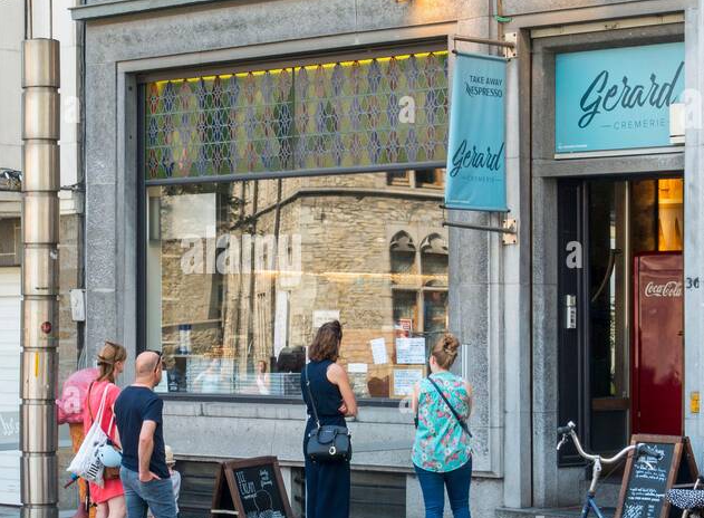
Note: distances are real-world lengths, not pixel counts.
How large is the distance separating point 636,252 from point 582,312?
1006mm

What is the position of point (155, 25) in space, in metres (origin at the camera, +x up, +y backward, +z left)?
(2.57, -18.93, 2.16)

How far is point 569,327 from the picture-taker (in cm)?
1664

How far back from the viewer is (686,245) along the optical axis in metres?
15.4

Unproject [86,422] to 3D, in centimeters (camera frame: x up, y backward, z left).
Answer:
(-139, -1451, 225)

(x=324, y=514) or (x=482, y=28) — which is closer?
(x=324, y=514)

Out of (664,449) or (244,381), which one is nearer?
(664,449)

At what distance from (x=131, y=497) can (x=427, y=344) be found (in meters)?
4.92

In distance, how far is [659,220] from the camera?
17375 mm

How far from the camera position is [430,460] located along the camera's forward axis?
13.2 m

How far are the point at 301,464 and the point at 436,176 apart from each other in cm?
327

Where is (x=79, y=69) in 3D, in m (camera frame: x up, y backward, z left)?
(2.16, -19.55, 3.10)

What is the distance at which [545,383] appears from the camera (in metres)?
16.3

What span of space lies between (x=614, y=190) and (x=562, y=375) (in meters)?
1.95

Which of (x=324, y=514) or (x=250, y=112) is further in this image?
(x=250, y=112)

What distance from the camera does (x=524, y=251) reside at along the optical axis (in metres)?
16.3

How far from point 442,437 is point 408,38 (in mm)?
5187

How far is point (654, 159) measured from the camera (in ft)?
51.7

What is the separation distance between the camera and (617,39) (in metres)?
16.0

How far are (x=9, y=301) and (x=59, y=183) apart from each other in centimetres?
383

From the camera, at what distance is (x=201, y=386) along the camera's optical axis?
1898 centimetres
